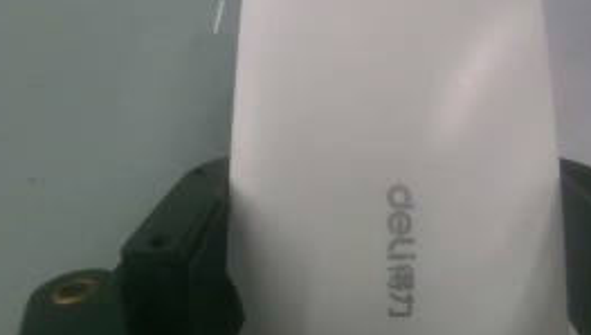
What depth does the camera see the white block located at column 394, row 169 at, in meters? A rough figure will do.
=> 0.09 m
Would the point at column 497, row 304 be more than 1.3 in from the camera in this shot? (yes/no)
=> Yes
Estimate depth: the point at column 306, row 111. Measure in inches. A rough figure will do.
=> 4 in
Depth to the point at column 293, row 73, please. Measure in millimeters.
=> 91 mm
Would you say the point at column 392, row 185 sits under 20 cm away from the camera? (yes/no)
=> Yes
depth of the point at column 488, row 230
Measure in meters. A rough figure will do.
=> 0.08 m
